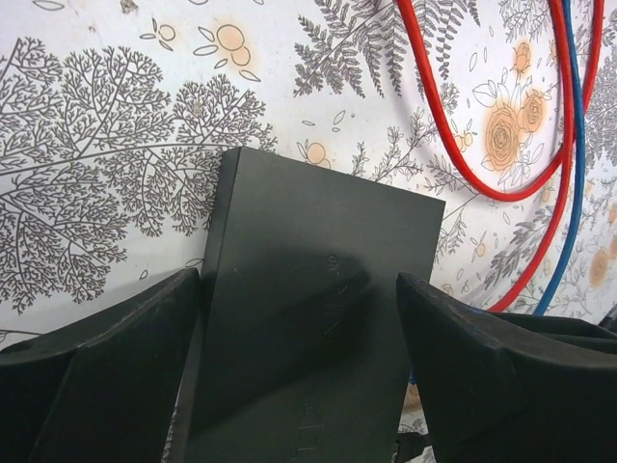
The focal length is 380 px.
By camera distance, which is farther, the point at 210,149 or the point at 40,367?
the point at 210,149

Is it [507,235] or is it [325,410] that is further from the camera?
[507,235]

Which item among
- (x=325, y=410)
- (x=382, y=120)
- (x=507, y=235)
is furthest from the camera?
(x=507, y=235)

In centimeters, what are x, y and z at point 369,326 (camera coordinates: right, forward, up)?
(3.1, 17.0, -4.1)

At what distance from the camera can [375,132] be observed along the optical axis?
194 mm

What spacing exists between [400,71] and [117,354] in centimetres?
18.5

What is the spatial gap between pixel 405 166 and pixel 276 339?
121mm

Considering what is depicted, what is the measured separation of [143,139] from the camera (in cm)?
13.6

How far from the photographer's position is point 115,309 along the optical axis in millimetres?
101

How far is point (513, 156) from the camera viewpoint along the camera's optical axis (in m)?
0.264

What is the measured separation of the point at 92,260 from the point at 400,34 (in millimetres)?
179

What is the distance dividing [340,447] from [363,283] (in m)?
0.078

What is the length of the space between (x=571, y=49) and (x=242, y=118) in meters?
0.270

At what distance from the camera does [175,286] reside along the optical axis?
12.5 centimetres

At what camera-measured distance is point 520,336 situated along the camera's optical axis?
0.276 ft

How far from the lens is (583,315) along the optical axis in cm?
36.6

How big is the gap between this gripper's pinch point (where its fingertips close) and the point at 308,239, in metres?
0.017

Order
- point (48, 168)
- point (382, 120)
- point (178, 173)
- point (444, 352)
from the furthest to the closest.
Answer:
1. point (382, 120)
2. point (178, 173)
3. point (48, 168)
4. point (444, 352)

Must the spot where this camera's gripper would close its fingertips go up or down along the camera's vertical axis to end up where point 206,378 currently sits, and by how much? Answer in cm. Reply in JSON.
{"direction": "down", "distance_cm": 3.4}

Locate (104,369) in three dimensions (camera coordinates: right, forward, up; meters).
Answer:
(-0.042, 0.080, -0.029)

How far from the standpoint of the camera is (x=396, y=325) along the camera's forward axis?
17.9cm

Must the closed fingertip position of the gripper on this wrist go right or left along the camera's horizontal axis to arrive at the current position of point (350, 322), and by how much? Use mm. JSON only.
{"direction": "right", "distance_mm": 23}

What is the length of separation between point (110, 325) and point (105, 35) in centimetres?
9.8

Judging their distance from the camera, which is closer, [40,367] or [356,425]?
[40,367]

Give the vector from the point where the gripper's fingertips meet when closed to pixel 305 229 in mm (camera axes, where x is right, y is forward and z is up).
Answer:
(3, -4, 20)

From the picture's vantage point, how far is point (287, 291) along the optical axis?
0.477 feet

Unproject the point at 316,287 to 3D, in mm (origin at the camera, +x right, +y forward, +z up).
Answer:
(6, 151, -21)
